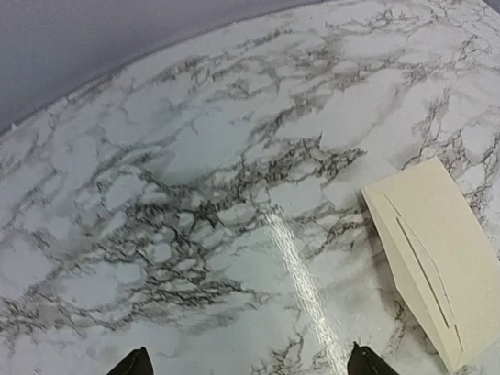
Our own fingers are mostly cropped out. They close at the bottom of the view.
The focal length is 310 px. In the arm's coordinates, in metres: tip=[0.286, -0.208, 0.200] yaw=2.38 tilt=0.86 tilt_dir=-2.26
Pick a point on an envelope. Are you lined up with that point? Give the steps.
Envelope: at (450, 280)
Going straight down, the gripper lands at: (271, 347)
Gap right in the picture ≈ 0.189 m
Gap up in the picture ≈ 0.048 m
Picture right, in the arm's axes = (cos(yaw), sin(yaw)) = (cos(2.38), sin(2.38)) = (-0.724, 0.690)
Picture up, in the arm's axes = (-sin(yaw), cos(yaw)) = (-0.690, -0.724)
Move = gap right * picture right + gap up * picture up = 0.189 * (-0.724, 0.690) + 0.048 * (-0.690, -0.724) = (-0.170, 0.096) m
Goal = tip + move = (0.286, -0.208) + (-0.170, 0.096) = (0.116, -0.112) m
Length of the move = sqrt((-0.170)^2 + 0.096^2) = 0.195 m
Lined up (within 0.02 m)? 0.195 >= 0.02, so no
